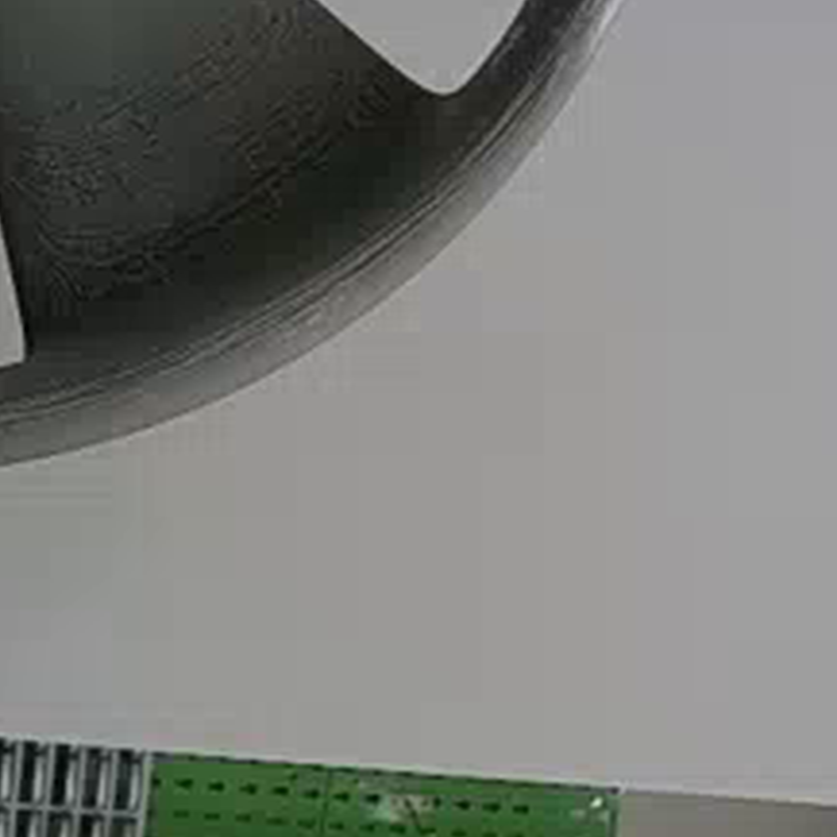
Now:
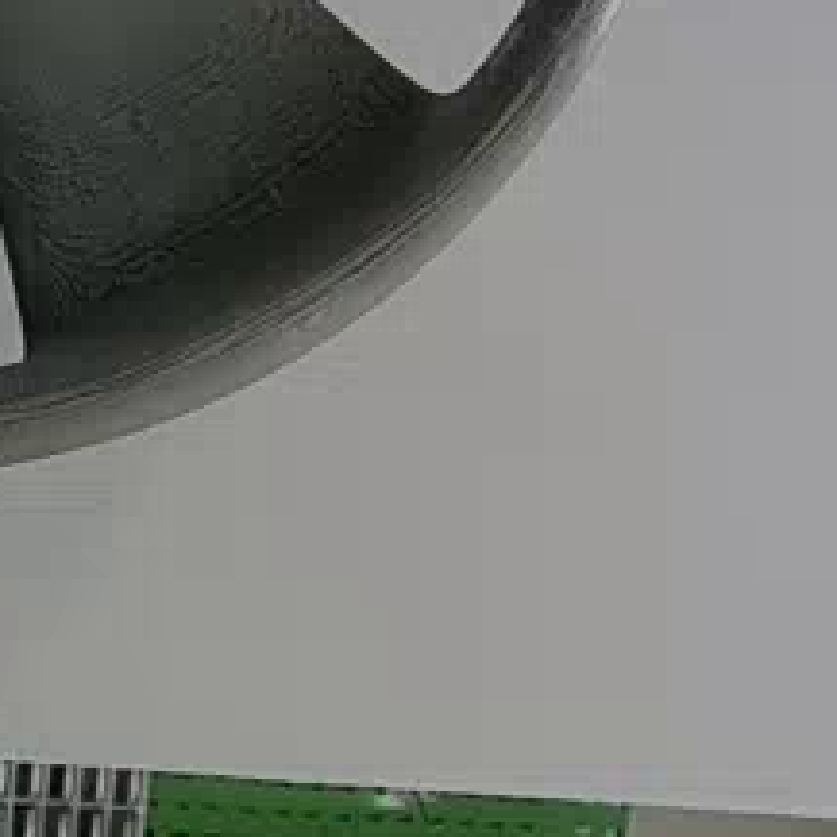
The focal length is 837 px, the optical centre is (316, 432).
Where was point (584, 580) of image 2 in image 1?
[547, 579]
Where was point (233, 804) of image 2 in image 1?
[231, 812]
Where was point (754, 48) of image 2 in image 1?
[696, 103]
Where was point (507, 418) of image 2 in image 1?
[476, 432]
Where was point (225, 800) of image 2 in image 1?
[223, 809]
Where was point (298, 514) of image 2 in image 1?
[288, 518]
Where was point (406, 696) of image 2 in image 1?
[386, 684]
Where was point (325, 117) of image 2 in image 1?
moved
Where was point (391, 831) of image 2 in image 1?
out of view
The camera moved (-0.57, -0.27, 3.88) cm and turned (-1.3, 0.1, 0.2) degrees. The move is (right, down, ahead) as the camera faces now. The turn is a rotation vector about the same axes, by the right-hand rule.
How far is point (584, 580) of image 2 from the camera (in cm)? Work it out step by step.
Match in image 1: (547, 579)
Lens distortion: small
With the camera's turn undone = (547, 579) rotated by (1.3, -0.1, -0.2) degrees = (545, 559)
Shift in x = 545 - 584 = -39 px
Pixels from centre = 545 - 316 = 229 px
Depth = (focal length × move right - pixels from centre × move ahead) / shift = (837 × (-0.57) - 229 × 3.88) / (-39) = (-477.09 - 888.52) / (-39) = -1365.61 / (-39) = 35.0 cm
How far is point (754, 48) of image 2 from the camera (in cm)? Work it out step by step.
Match in image 1: (696, 103)
Lens distortion: small
With the camera's turn undone = (696, 103) rotated by (1.3, -0.1, -0.2) degrees = (697, 80)
Shift in x = 697 - 754 = -57 px
Pixels from centre = 697 - 316 = 381 px
Depth = (focal length × move right - pixels from centre × move ahead) / shift = (837 × (-0.57) - 381 × 3.88) / (-57) = (-477.09 - 1478.28) / (-57) = -1955.37 / (-57) = 34.3 cm
